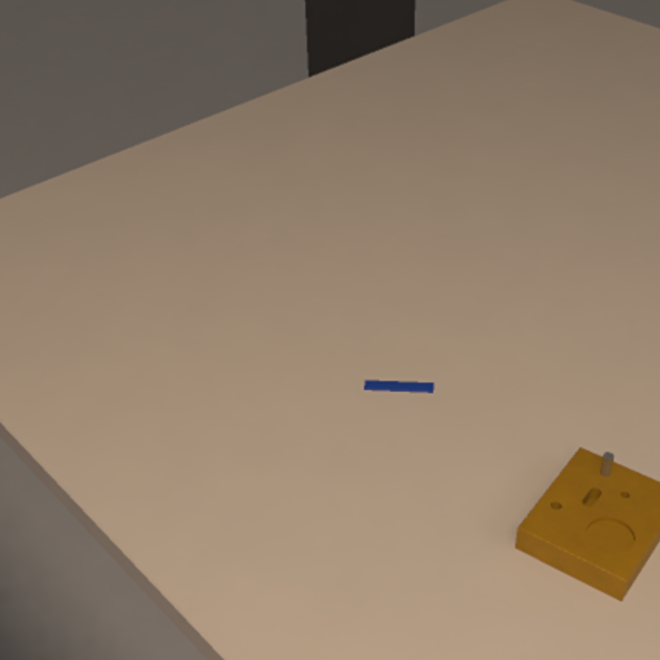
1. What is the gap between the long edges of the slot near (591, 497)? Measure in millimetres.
9 mm
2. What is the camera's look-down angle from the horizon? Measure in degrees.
38 deg
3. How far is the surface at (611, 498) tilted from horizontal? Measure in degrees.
0 deg
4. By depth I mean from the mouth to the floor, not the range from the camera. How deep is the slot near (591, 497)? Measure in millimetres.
11 mm
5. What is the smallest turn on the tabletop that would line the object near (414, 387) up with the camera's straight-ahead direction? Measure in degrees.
83 deg
